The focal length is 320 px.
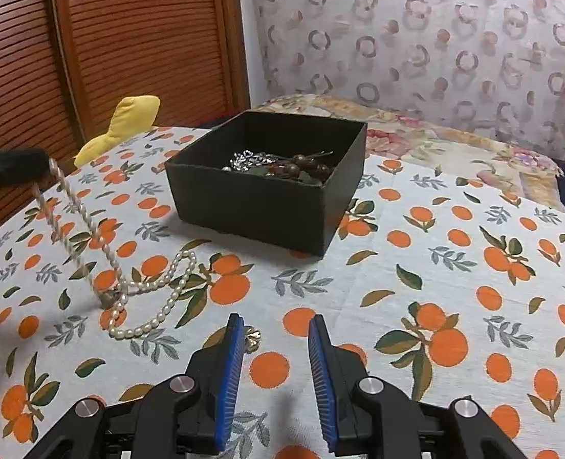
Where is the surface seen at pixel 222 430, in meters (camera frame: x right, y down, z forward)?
(-0.015, 0.049, 0.065)

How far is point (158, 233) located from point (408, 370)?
215 mm

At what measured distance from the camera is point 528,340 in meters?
0.147

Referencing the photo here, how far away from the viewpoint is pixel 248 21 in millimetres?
1900

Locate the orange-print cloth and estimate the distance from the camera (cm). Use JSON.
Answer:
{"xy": [457, 290], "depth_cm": 18.5}

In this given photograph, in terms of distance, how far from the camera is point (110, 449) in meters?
0.057

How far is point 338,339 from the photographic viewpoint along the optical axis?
0.166 m

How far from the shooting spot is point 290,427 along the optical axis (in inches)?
5.06

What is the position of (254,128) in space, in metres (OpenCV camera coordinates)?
(-0.029, -0.106, 0.318)

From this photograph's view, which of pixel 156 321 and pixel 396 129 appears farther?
pixel 396 129

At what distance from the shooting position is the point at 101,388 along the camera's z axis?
0.468ft

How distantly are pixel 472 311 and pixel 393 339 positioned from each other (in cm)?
6.1

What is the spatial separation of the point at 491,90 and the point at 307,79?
1.260m

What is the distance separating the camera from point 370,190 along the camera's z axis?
28.5 centimetres

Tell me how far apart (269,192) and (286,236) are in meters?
0.035

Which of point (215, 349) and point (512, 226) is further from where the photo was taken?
point (512, 226)

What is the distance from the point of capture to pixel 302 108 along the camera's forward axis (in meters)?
1.283
